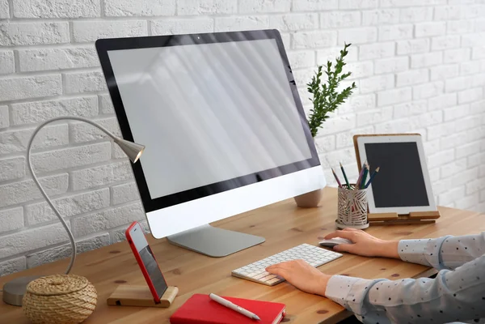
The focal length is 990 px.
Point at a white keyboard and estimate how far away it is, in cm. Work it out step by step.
Location: (282, 257)
Endpoints: (234, 276), (341, 254)
Size in the image = √((341 - 234)² + (276 - 254)²) = 109 px
True size ≈ 23.7 cm
Depth = focal length × true size / size in the image = 990 × 23.7 / 109 = 215.3 cm
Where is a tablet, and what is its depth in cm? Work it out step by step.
Location: (396, 173)
Endpoints: (377, 135), (415, 211)
Size in the image = √((415 - 377)² + (211 - 135)²) = 85 px
True size ≈ 21.2 cm
Depth = focal length × true size / size in the image = 990 × 21.2 / 85 = 246.9 cm
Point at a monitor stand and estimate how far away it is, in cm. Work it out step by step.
Location: (214, 240)
Endpoints: (166, 238), (262, 242)
Size in the image = √((262 - 166)² + (242 - 238)²) = 96 px
True size ≈ 22.1 cm
Depth = focal length × true size / size in the image = 990 × 22.1 / 96 = 227.9 cm
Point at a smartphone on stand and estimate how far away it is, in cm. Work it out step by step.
Location: (146, 261)
Endpoints: (131, 224), (159, 301)
Size in the image = √((159 - 131)² + (301 - 224)²) = 82 px
True size ≈ 16.1 cm
Depth = focal length × true size / size in the image = 990 × 16.1 / 82 = 194.4 cm
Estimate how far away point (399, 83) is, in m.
3.273
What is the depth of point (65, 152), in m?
2.269
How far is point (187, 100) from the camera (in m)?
2.172
